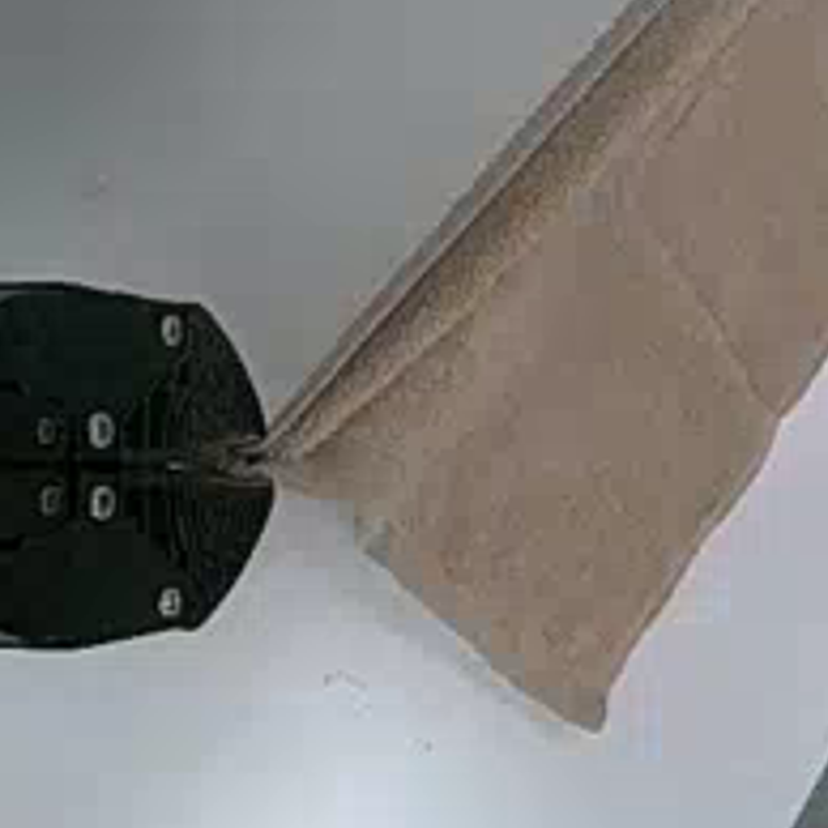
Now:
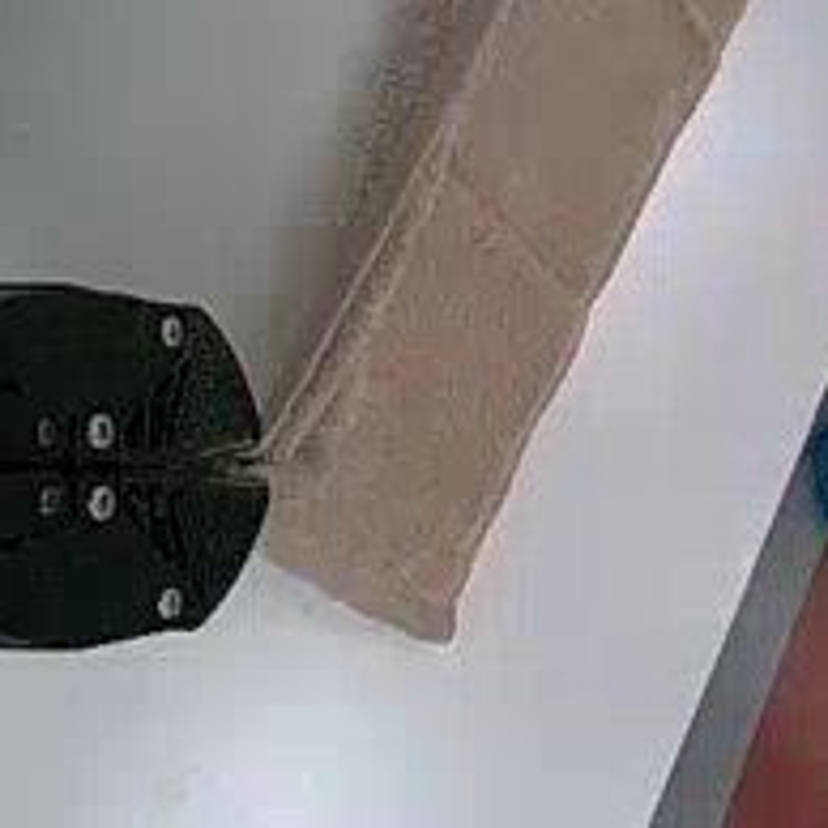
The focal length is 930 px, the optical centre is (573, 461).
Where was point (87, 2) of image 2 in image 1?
[210, 42]
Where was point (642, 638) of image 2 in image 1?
[727, 778]
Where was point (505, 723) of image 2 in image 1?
out of view
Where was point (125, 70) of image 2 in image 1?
[240, 116]
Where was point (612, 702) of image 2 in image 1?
out of view
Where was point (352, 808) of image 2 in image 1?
out of view
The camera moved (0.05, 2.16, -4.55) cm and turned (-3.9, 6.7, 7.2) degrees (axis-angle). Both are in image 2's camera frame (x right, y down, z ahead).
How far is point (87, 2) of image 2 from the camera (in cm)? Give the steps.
Same point in image 1: (210, 42)
Lens distortion: small
Corrected for the turn = (210, 42) rotated by (3.9, -6.7, -7.2) degrees = (3, -3)
Disparity in x = 3 - 87 = -84 px
Pixels from centre = 3 - 573 = -570 px
Depth = (focal length * move right - pixels from centre * move ahead) / disparity = (930 * 0.05 - (-570) * (-4.55)) / (-84) = (46.5 - 2593.5) / (-84) = -2547 / (-84) = 30.3 cm
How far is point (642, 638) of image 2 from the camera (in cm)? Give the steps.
Same point in image 1: (727, 778)
Lens distortion: small
Corrected for the turn = (727, 778) rotated by (3.9, -6.7, -7.2) degrees = (648, 691)
Disparity in y = 691 - 638 = 53 px
Pixels from centre = 691 - 461 = 230 px
Depth = (focal length * move down - pixels from centre * move ahead) / disparity = (930 * 2.16 - 230 * (-4.55)) / 53 = (2008.8 - (-1046.5)) / 53 = 3055.3 / 53 = 57.6 cm
